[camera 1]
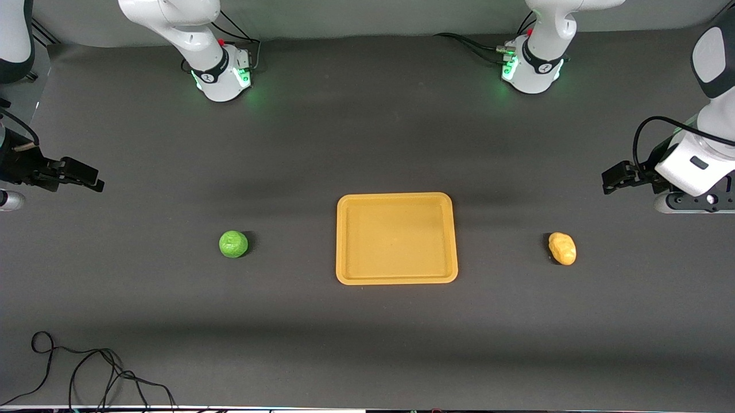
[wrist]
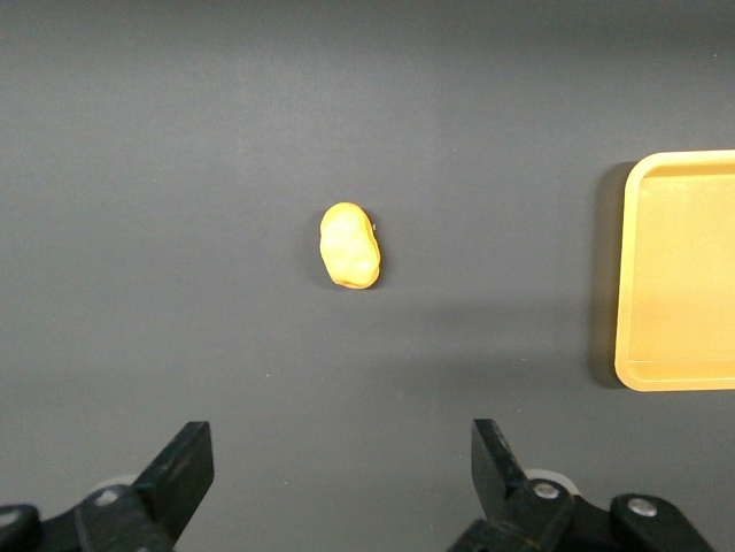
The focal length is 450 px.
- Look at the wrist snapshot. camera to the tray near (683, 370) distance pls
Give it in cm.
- Along the camera's viewing axis, the tray near (683, 370) is 52.0 centimeters out.
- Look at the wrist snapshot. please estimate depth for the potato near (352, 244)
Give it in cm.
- The range from the camera to the potato near (352, 244) is 47.1 centimeters.
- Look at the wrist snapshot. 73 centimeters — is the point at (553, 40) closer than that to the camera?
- yes
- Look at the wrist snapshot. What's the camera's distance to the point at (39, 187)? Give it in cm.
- The photo places the point at (39, 187) at a depth of 50.7 centimeters.
